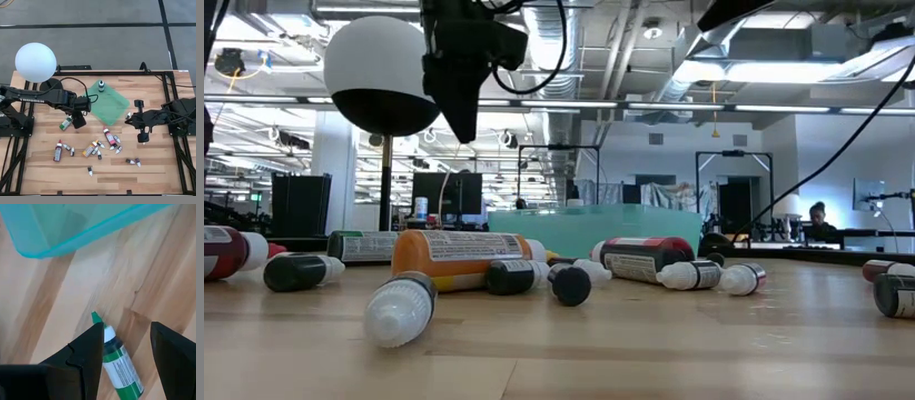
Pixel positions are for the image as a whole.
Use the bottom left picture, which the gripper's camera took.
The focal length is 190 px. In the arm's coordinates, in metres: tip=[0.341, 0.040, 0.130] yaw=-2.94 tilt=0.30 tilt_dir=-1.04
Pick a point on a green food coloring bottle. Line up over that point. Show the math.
Green food coloring bottle: at (119, 366)
Going straight down, the gripper lands at: (130, 306)
Offset right in the image: about -0.012 m
Offset up in the image: about -0.071 m
Image right, in the arm's axes = (cos(yaw), sin(yaw)) = (cos(-2.94), sin(-2.94)) = (-0.980, -0.200)
Image up, in the arm's axes = (-sin(yaw), cos(yaw)) = (0.200, -0.980)
Move = offset right * image right + offset up * image up = -0.012 * (-0.980, -0.200) + (-0.071) * (0.200, -0.980) = (-0.002, 0.072) m
Target = tip + move = (0.341, 0.040) + (-0.002, 0.072) = (0.339, 0.112) m
Distance to move = sqrt((-0.002)^2 + 0.072^2) = 0.072 m
Lined up before moving (within 0.02 m)? 0.072 >= 0.02, so no
